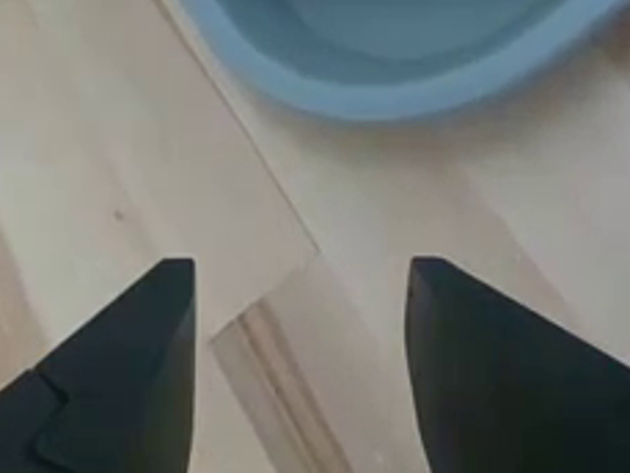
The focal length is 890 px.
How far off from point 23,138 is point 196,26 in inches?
3.52

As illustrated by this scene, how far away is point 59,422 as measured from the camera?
0.214ft

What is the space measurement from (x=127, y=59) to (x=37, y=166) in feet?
0.164

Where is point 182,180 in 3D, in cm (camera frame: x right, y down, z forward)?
(-4.1, -1.7, 27.3)

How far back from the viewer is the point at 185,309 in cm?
9.0

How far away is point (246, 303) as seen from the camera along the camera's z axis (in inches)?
10.23

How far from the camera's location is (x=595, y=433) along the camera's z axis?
0.069 meters

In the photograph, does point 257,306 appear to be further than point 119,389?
Yes

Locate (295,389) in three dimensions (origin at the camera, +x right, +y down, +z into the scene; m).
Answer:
(-0.006, 0.041, 0.251)

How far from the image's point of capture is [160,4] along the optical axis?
284mm

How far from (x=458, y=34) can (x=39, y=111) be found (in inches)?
5.85

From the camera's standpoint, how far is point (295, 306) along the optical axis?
0.253 m

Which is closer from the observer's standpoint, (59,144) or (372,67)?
(372,67)

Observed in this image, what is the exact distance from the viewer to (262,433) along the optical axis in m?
0.254

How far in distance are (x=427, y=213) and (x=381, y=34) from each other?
51 mm

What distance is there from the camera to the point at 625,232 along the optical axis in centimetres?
22.0

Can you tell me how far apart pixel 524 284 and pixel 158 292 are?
0.492ft

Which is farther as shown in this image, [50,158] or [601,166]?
[50,158]

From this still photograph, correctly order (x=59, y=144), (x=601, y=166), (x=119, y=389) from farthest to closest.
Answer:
(x=59, y=144), (x=601, y=166), (x=119, y=389)

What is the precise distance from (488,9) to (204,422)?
13.9 cm

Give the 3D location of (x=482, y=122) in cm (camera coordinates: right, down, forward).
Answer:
(4.3, -3.0, 23.6)

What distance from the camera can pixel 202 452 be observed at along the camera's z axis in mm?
261

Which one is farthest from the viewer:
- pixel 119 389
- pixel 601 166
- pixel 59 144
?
pixel 59 144
